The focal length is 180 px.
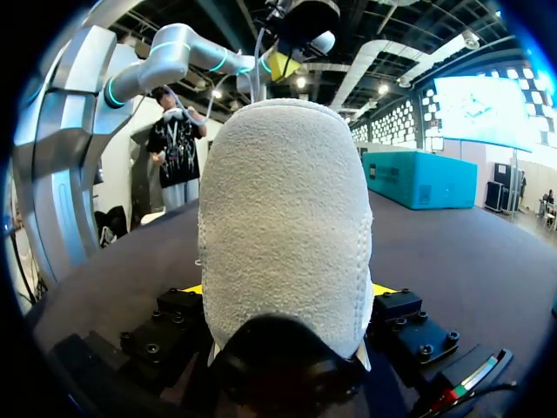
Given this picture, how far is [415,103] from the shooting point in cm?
422.5

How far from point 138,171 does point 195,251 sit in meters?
2.901

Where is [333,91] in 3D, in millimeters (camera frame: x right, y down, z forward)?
(1627, -4629, 5636)

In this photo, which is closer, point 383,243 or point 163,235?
point 383,243

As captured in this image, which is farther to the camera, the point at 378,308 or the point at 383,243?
the point at 383,243

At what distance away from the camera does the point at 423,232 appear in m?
0.248

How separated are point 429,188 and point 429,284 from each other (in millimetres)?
329

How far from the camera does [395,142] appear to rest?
218.66 inches

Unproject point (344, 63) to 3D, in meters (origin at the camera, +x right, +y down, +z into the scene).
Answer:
(1.618, -4.547, 3.953)

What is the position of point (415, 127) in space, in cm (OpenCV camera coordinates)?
(420.2, -290.9, 459.9)

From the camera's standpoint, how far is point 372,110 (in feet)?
19.587

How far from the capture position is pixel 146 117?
1994 mm

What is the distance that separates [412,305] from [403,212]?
14.29 inches

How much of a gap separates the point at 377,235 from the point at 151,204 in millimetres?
2894

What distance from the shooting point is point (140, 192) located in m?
2.077

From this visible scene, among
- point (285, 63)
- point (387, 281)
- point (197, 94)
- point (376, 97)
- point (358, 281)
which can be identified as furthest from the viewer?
point (376, 97)

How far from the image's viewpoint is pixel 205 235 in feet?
0.198

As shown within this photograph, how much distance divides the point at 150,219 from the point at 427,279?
2036mm

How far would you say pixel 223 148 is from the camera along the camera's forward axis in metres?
0.058

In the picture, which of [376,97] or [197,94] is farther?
[376,97]

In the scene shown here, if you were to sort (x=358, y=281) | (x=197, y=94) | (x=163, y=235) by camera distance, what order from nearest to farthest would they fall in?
1. (x=358, y=281)
2. (x=163, y=235)
3. (x=197, y=94)

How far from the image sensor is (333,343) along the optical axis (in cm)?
4.8

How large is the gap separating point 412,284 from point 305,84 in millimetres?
7164
